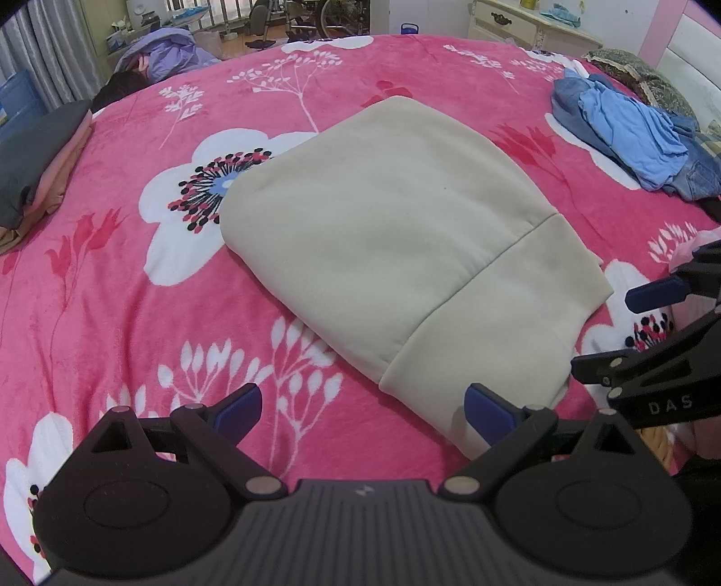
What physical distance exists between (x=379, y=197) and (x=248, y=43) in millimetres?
2217

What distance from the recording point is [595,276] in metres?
0.244

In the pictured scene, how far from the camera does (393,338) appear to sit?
7.86 inches

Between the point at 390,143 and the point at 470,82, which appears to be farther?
the point at 470,82

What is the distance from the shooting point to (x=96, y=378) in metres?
0.210

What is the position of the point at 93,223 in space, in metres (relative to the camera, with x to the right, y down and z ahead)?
(-0.327, -0.099, 0.293)

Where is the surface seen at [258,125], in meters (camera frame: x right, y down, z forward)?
(-0.139, -0.231, 0.370)

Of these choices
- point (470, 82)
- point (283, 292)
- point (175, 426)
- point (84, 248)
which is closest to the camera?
point (175, 426)

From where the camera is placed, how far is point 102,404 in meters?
0.200

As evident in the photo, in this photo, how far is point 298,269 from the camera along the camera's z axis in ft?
0.744

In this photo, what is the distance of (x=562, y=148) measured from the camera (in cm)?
37.7

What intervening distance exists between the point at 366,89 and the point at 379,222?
31.8 centimetres

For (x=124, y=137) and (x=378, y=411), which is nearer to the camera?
(x=378, y=411)

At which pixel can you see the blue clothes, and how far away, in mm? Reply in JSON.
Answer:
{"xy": [631, 131], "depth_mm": 363}

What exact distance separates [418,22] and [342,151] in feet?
4.991

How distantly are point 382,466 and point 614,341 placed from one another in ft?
0.734

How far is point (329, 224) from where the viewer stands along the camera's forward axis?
0.236 m

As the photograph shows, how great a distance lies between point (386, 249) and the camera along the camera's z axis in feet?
0.741
